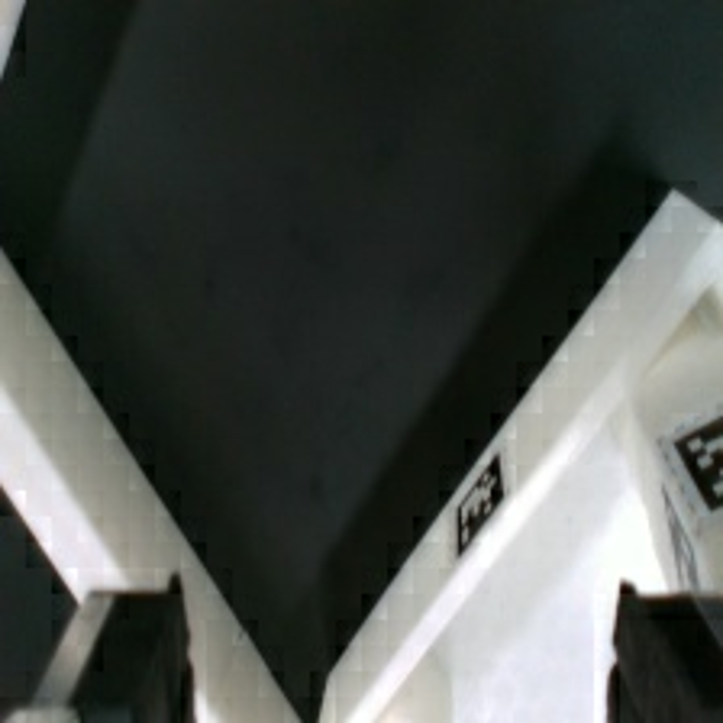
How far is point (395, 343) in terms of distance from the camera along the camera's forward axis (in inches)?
7.31

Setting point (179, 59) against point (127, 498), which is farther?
point (127, 498)

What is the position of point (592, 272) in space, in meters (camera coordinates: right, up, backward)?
(0.075, 0.016, -0.171)

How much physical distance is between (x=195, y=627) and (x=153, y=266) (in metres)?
0.081

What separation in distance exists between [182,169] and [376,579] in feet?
0.378

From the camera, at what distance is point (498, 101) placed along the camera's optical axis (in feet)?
0.545

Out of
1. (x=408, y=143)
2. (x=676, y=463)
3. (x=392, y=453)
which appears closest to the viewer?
(x=676, y=463)

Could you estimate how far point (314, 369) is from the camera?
193 millimetres

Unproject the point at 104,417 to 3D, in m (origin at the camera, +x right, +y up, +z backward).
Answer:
(-0.107, -0.014, -0.209)

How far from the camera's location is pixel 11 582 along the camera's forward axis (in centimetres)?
23.3

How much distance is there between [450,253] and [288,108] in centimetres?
6.3

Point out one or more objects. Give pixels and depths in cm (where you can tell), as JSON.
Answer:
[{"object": "white band", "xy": [130, 485]}, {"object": "small tag", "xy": [479, 501], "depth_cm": 17.5}]

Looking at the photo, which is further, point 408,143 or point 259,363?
point 259,363

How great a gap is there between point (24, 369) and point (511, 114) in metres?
0.183

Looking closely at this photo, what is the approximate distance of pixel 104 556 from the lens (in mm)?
189

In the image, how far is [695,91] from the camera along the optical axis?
157 millimetres

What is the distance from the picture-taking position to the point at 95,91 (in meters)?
0.187

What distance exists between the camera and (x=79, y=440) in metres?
0.197
